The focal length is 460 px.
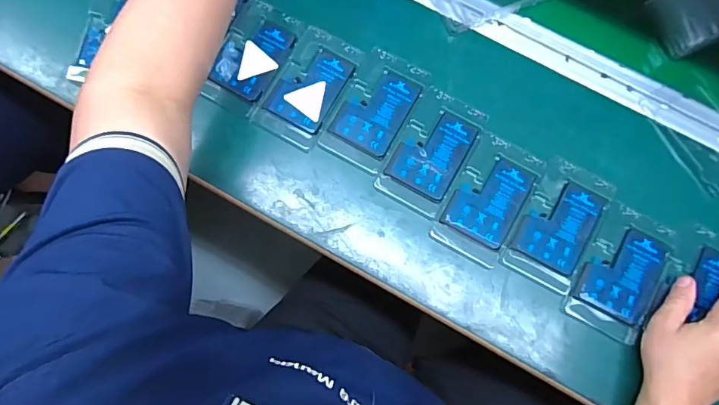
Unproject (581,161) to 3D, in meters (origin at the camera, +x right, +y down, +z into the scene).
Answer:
(0.231, -0.043, 0.494)

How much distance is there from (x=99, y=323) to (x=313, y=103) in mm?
346

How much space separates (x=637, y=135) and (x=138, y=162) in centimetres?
48.7

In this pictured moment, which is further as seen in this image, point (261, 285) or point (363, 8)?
point (261, 285)

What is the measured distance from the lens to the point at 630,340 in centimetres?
45.7

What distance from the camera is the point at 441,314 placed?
46.5 cm

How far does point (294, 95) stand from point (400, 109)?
0.379 ft

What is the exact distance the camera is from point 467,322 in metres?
0.47

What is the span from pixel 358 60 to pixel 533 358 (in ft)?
1.17

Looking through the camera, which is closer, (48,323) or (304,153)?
(48,323)

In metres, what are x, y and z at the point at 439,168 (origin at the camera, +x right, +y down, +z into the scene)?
(0.083, -0.035, 0.487)

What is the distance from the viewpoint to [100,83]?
0.34 meters

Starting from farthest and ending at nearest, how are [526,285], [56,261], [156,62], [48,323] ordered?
[526,285] → [156,62] → [56,261] → [48,323]

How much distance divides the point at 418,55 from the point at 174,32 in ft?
0.84

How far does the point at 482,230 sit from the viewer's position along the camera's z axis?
479 millimetres

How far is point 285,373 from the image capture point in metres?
0.27

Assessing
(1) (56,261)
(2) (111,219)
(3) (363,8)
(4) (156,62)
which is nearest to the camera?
(1) (56,261)

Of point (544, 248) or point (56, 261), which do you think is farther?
point (544, 248)

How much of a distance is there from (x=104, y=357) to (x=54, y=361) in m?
0.02

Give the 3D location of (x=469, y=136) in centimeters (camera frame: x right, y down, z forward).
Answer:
(11.5, -6.9, 49.2)

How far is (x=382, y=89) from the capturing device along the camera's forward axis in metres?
0.50

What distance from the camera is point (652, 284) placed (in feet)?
1.53

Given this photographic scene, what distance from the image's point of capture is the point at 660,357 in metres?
0.43
